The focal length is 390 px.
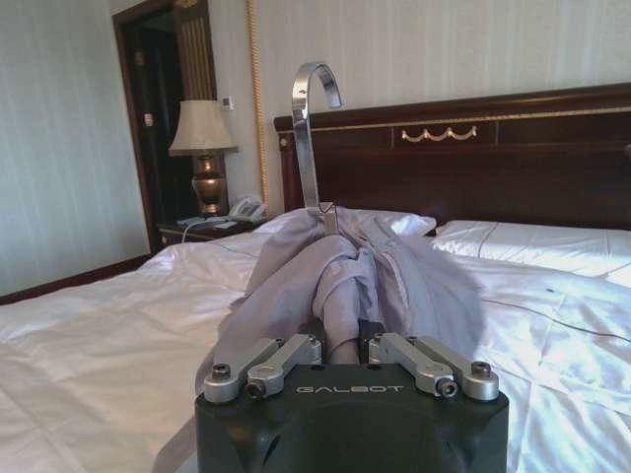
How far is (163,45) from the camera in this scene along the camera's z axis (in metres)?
3.321

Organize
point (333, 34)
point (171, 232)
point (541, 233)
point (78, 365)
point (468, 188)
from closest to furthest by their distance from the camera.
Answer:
point (78, 365)
point (541, 233)
point (468, 188)
point (333, 34)
point (171, 232)

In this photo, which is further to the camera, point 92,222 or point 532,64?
point 92,222

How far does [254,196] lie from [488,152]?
1.529 meters

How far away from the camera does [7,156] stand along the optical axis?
2725mm

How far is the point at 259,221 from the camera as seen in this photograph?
2338 mm

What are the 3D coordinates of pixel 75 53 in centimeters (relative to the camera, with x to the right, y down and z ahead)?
(-188.2, -145.7, 299.5)

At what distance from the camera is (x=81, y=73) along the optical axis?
9.979 feet

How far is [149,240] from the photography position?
3.645m

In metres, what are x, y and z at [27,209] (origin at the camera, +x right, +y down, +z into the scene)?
(-2.155, -0.233, 2.856)

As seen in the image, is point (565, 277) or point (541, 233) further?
point (541, 233)

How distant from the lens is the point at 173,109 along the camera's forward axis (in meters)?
3.428

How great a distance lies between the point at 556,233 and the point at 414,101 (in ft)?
2.900

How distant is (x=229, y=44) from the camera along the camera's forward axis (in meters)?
2.480

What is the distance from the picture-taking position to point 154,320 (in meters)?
1.069

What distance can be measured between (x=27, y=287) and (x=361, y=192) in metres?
2.633

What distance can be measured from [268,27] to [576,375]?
7.536 feet

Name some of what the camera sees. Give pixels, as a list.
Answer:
- clothes hanger [304,148]
